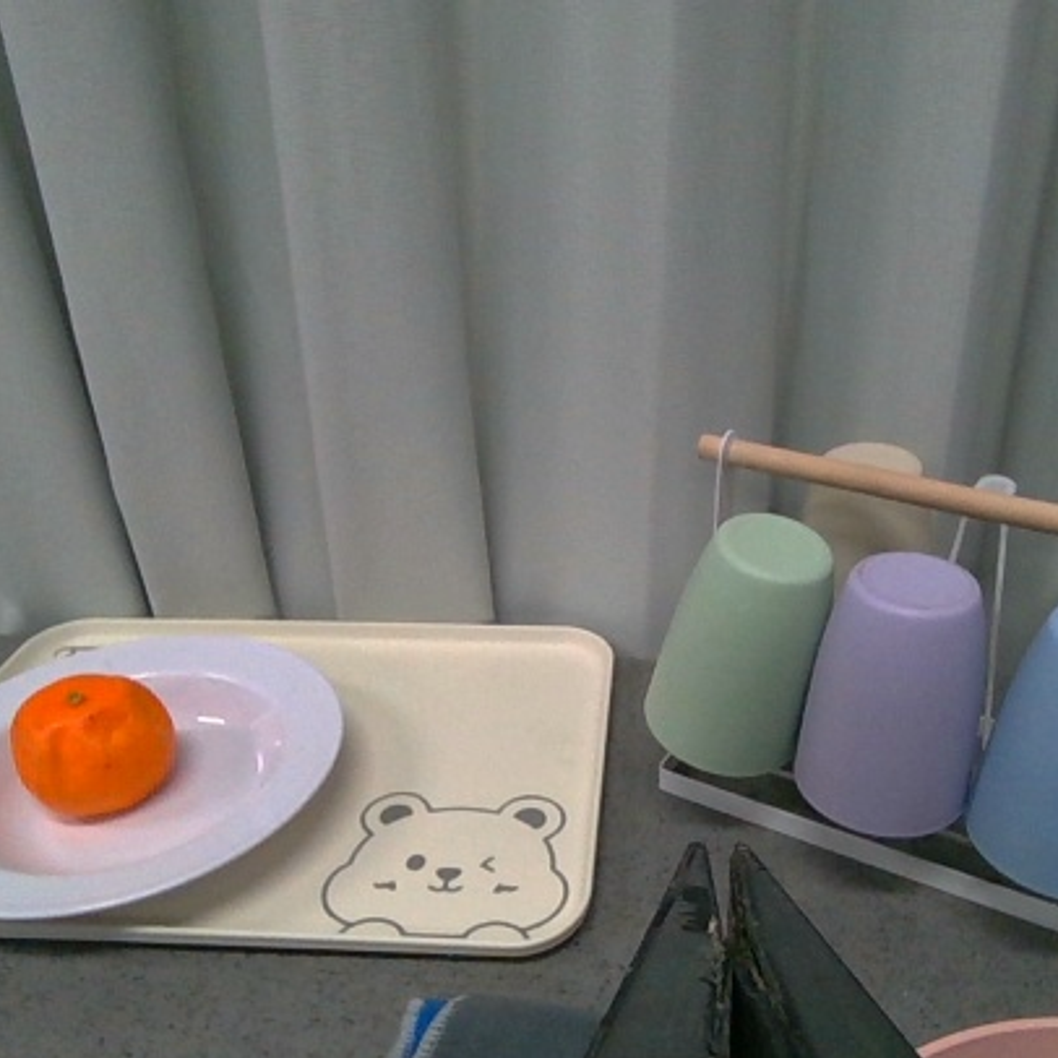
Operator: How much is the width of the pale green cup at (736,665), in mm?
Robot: 68 mm
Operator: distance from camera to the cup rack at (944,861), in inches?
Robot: 19.3 in
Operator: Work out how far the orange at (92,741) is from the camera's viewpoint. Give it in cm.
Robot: 50.9 cm
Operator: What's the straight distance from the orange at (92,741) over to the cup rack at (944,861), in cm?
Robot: 41.8 cm
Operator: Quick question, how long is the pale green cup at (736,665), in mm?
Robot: 122 mm
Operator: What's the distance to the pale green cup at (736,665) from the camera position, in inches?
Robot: 18.1 in
